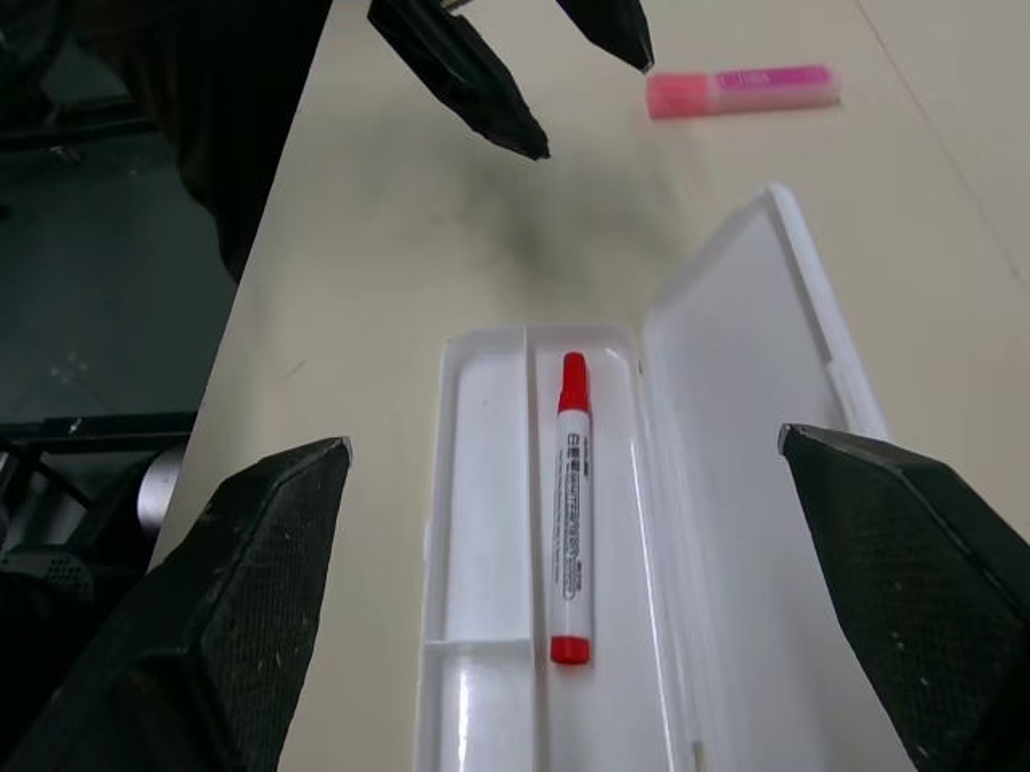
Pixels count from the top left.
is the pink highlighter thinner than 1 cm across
No.
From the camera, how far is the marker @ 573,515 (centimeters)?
25.4 cm.
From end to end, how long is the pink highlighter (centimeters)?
12.4 cm.
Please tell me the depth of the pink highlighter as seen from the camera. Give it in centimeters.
39.6 cm.
